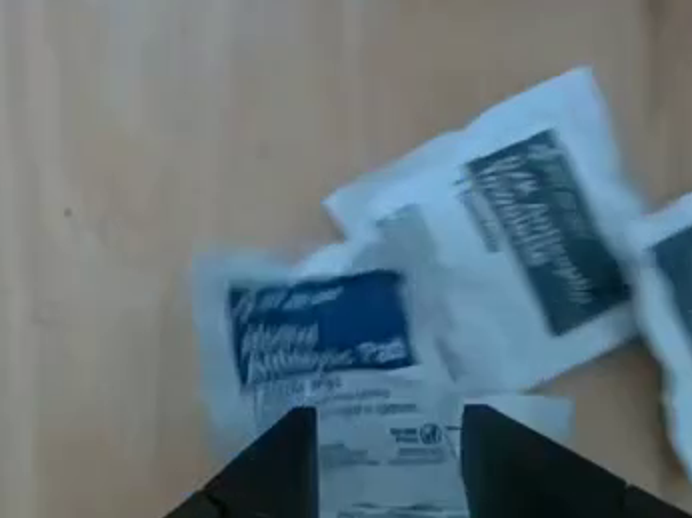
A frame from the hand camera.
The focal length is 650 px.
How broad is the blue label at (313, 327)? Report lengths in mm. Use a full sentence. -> To fit around the blue label at (313, 327), the fingers should spread 17 millimeters.
